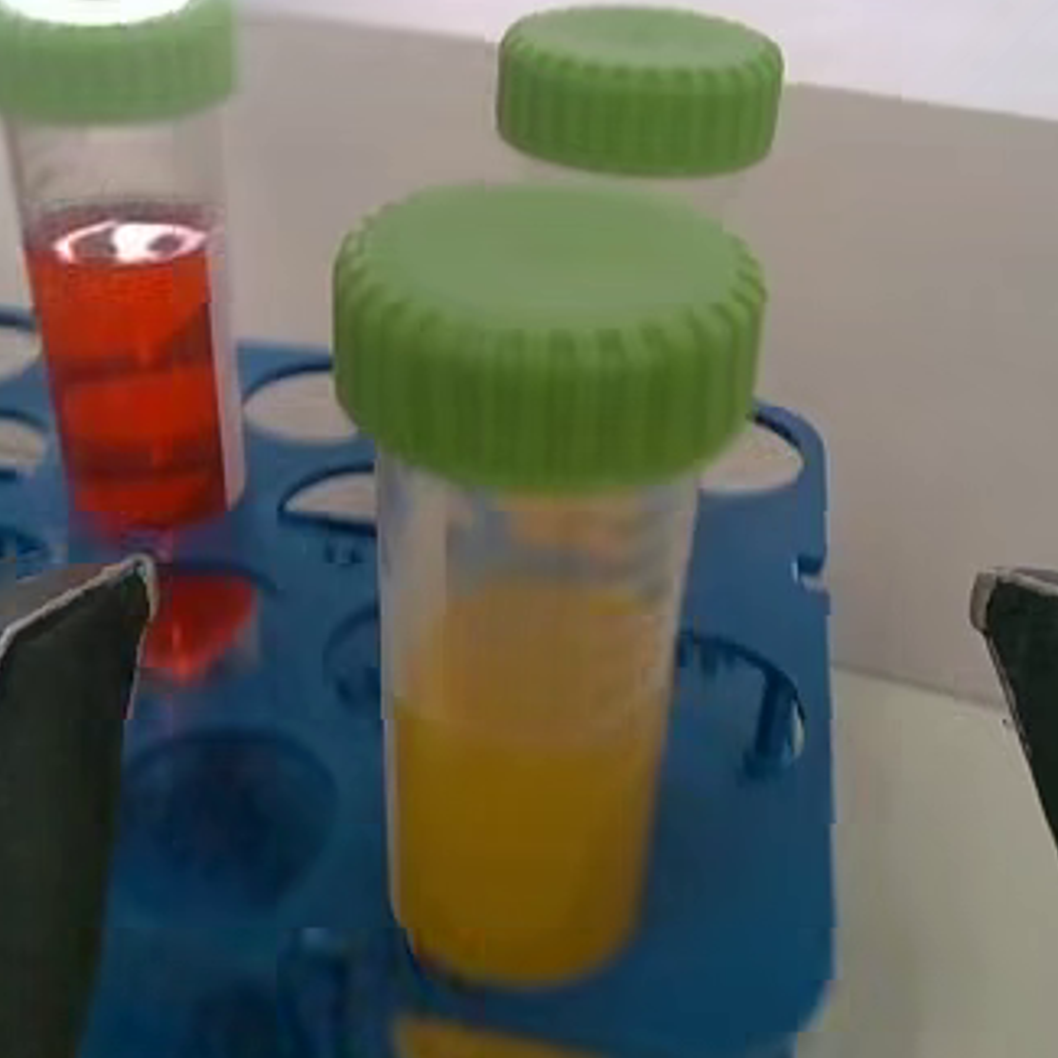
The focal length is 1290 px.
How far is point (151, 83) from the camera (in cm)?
14.3
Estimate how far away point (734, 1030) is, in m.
0.113
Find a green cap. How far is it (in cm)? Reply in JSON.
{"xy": [538, 336], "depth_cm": 8.2}
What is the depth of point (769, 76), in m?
0.137
